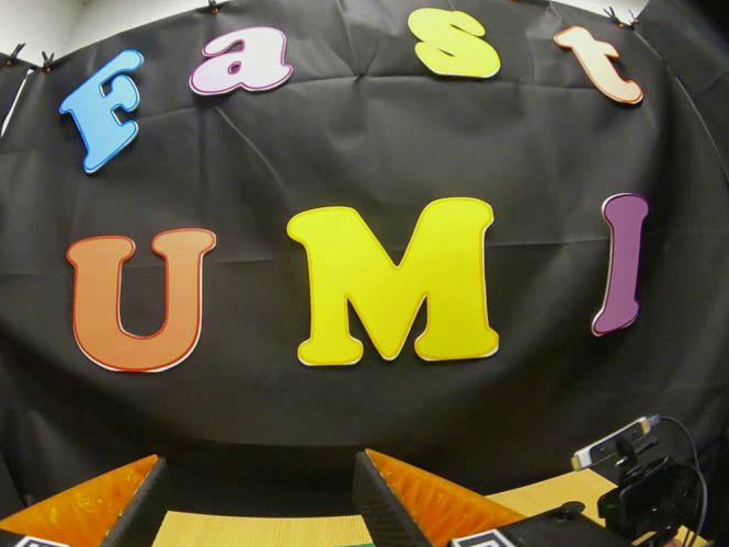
Input: For the log: distance between the point at (x=172, y=444) and the point at (x=257, y=266)?
(1) 0.37 m
(2) 0.24 m
Output: 1
Input: Need depth of the point at (x=353, y=314) from the camera.
(1) 0.30 m
(2) 0.51 m
Output: 2
Input: Depth of the point at (x=172, y=444) from the viewer?
(1) 0.45 m
(2) 0.22 m
Output: 1
Input: In three-dimensional space, how far apart are the point at (x=55, y=447) and the point at (x=353, y=314)?
(1) 0.41 m
(2) 0.16 m
(3) 0.25 m
(4) 0.66 m
Output: 4
Input: distance from camera to the point at (x=257, y=266)?
(1) 0.99 m
(2) 3.76 m
(3) 0.51 m
(4) 1.93 m
Output: 3
Input: Please determine how far apart the point at (x=162, y=341) and the point at (x=507, y=367) are.
(1) 1.14 m
(2) 0.56 m
Output: 2
Input: What distance is the point at (x=507, y=367) from the camera at?
(1) 0.52 m
(2) 0.73 m
Output: 1
